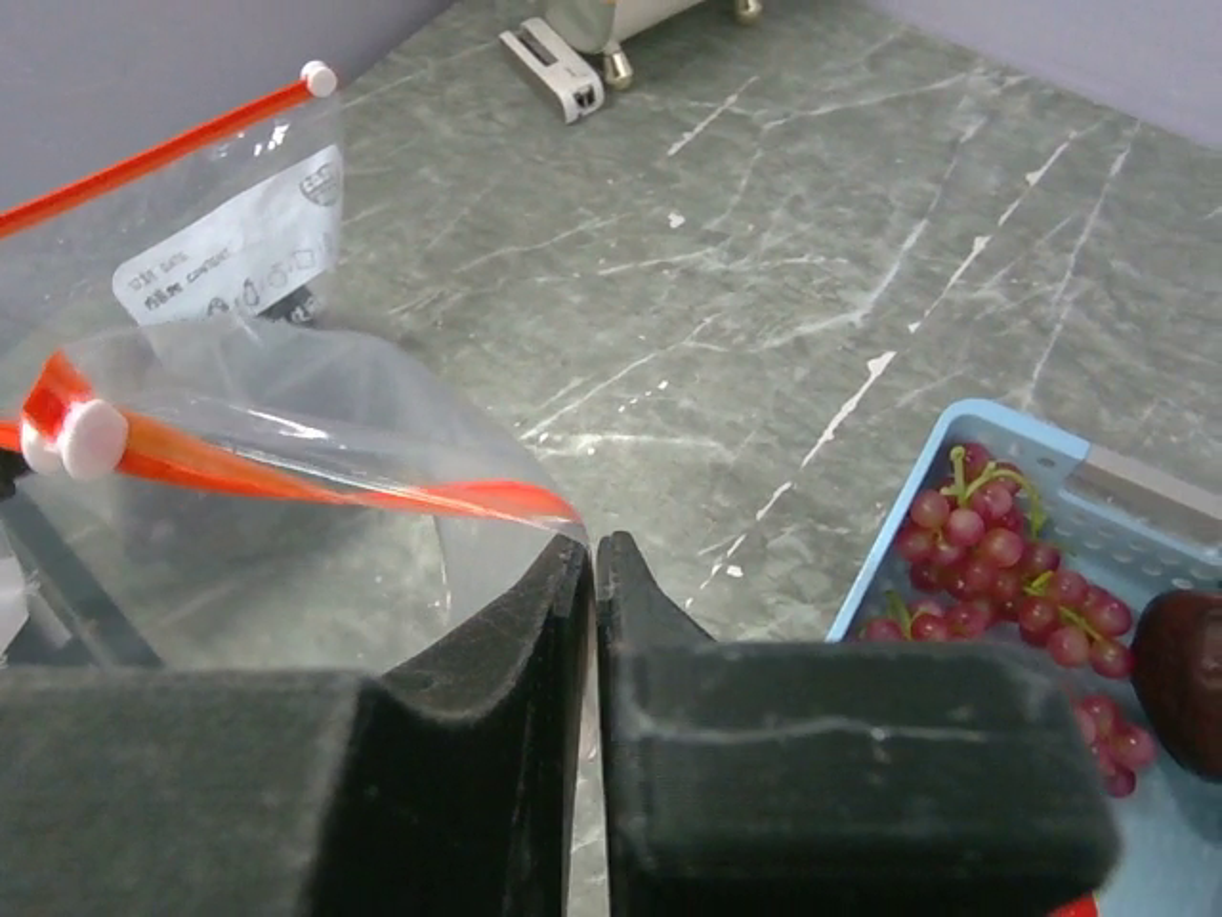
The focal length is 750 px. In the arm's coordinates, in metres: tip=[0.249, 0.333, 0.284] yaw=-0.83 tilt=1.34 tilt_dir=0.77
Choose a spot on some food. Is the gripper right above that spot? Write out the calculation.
Food: at (1177, 640)
Going straight down, the gripper lands at: (680, 715)
Error right in the image ≈ 0.224 m
Error up in the image ≈ 0.020 m
Image right, in the arm's axes = (cos(yaw), sin(yaw)) = (cos(-0.83), sin(-0.83)) = (0.675, -0.738)
Image up, in the arm's axes = (-sin(yaw), cos(yaw)) = (0.738, 0.675)
Move = error right * image right + error up * image up = 0.224 * (0.675, -0.738) + 0.020 * (0.738, 0.675) = (0.166, -0.152) m
Goal = tip + move = (0.249, 0.333) + (0.166, -0.152) = (0.415, 0.181) m
Distance to move = sqrt(0.166^2 + (-0.152)^2) = 0.225 m
Lined up (within 0.02 m)? 0.225 >= 0.02, so no
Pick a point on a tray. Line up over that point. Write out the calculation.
Tray: at (1138, 530)
Going straight down, the gripper lands at: (680, 715)
Error right in the image ≈ 0.227 m
Error up in the image ≈ 0.075 m
Image right, in the arm's axes = (cos(yaw), sin(yaw)) = (cos(-0.83), sin(-0.83)) = (0.675, -0.738)
Image up, in the arm's axes = (-sin(yaw), cos(yaw)) = (0.738, 0.675)
Move = error right * image right + error up * image up = 0.227 * (0.675, -0.738) + 0.075 * (0.738, 0.675) = (0.209, -0.117) m
Goal = tip + move = (0.249, 0.333) + (0.209, -0.117) = (0.458, 0.216) m
Distance to move = sqrt(0.209^2 + (-0.117)^2) = 0.240 m
Lined up already (within 0.02 m)? 0.240 >= 0.02, so no
